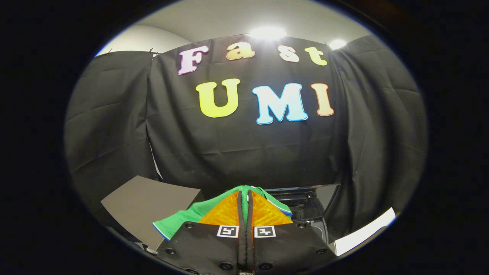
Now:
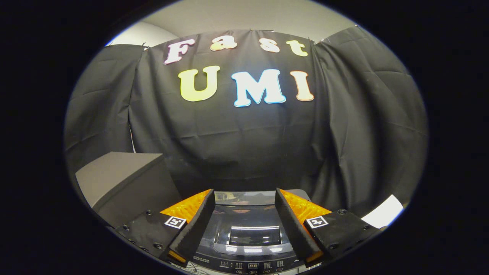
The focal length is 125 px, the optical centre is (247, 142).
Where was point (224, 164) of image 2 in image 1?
[246, 178]
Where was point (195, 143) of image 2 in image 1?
[218, 159]
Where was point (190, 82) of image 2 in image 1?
[209, 96]
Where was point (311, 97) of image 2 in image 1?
[331, 111]
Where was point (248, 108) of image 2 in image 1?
[270, 126]
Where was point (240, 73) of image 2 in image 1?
[261, 87]
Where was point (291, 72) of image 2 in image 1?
[312, 85]
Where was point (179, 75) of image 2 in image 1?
[197, 88]
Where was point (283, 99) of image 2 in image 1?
[305, 116]
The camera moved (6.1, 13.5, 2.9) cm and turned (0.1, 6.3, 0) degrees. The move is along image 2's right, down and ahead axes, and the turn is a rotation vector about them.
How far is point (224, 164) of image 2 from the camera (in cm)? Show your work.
Match in image 1: (246, 178)
Lens distortion: too large to triangulate
Depth ≈ 89.7 cm
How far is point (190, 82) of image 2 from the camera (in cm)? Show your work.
Match in image 1: (209, 96)
Lens distortion: too large to triangulate
Depth ≈ 77.9 cm
